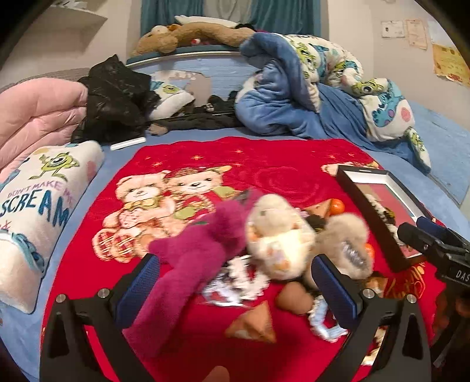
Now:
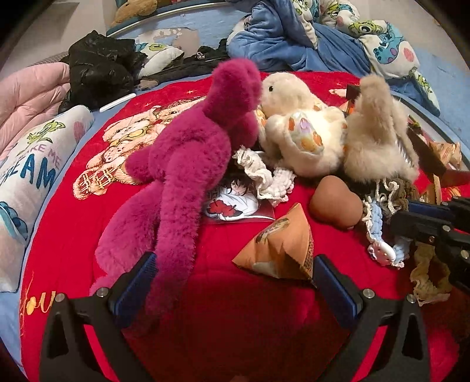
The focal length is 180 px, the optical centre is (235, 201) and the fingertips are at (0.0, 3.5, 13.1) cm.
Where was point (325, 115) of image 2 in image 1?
[299, 237]
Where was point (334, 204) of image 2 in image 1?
[291, 302]
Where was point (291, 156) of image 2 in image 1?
[267, 269]
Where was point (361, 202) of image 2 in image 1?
[312, 300]
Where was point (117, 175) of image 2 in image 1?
[138, 250]
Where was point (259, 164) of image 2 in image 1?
[243, 279]
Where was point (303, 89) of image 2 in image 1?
[286, 218]
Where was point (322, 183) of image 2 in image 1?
[287, 286]
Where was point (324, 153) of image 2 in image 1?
[290, 270]
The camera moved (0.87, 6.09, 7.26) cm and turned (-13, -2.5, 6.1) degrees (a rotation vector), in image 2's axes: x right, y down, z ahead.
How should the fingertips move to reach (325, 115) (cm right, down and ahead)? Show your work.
In image 1: (299, 237)
Lens distortion: too large to triangulate
Depth ≈ 12.5 cm
Right of the camera ≈ 7.5 cm
Down from the camera ≈ -7.2 cm
From the fingertips = (right, down, depth) − fingertips = (7.5, -7.2, 12.5) − (0.0, 3.5, 13.1) = (7.5, -10.7, -0.6) cm
Between the fingers? no
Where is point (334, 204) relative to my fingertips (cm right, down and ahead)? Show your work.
In image 1: (291, 302)
Lens distortion: too large to triangulate
Depth ≈ 11.1 cm
Right of the camera ≈ 6.9 cm
Down from the camera ≈ 0.2 cm
From the fingertips = (right, down, depth) − fingertips = (6.9, 0.2, 11.1) − (0.0, 3.5, 13.1) = (6.9, -3.3, -2.0) cm
Between the fingers? no
